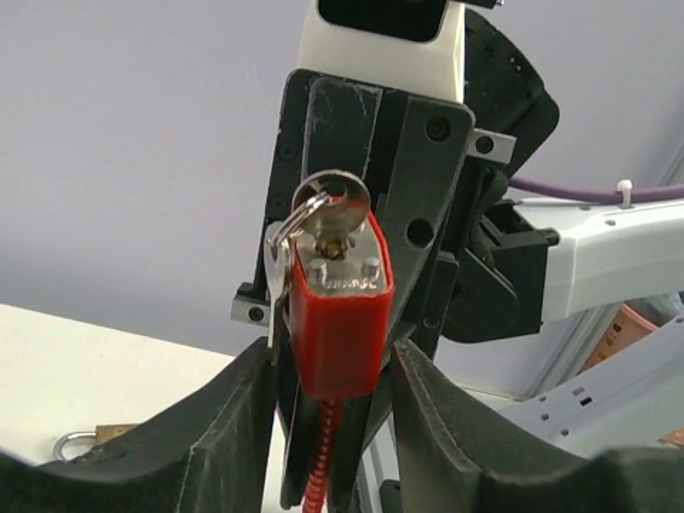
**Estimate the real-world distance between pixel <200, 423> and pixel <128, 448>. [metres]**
0.013 m

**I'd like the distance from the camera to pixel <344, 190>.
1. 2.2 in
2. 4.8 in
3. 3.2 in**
2. 4.8 in

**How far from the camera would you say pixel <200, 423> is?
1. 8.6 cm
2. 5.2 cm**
1. 8.6 cm

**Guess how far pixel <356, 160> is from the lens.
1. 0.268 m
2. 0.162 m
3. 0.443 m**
2. 0.162 m

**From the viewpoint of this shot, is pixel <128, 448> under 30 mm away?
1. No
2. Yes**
1. No

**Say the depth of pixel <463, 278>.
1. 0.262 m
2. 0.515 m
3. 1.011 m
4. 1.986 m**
1. 0.262 m

